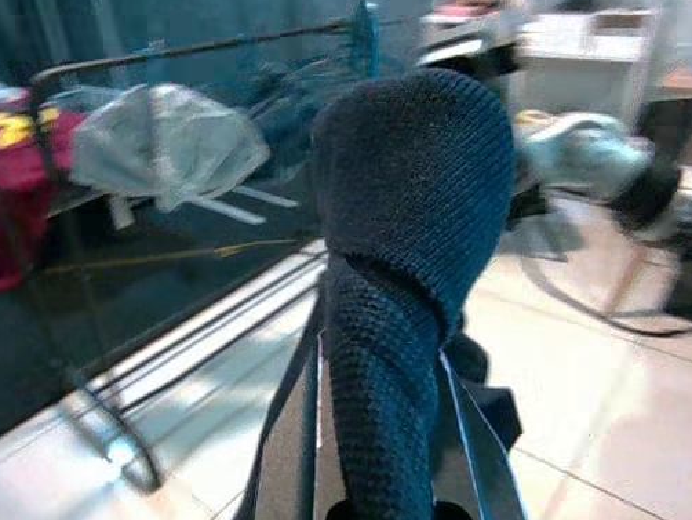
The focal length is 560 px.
Out of the spot at 680,184 and the spot at 428,275, closest to the camera is the spot at 428,275.
Out of the spot at 339,402 and the spot at 109,413, closest to the camera is the spot at 339,402.
Out of the spot at 105,174 and the spot at 419,388, closest to the camera is the spot at 419,388.
The camera is separated from the spot at 459,404 by seven centimetres.
